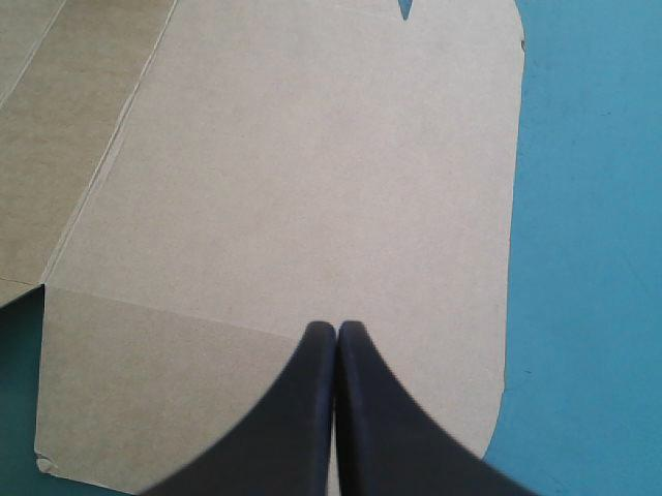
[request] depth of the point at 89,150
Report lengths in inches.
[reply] Depth: 14.1 inches.
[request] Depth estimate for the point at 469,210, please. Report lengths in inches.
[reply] Somewhere near 13.9 inches.
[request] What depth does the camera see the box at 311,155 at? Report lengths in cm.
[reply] Depth: 36.8 centimeters.
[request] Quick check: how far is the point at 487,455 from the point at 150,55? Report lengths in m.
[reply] About 0.362 meters, straight-line.
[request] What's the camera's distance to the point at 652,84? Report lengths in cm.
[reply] That's 41.1 centimeters.
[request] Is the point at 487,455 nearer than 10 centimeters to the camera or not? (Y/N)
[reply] N
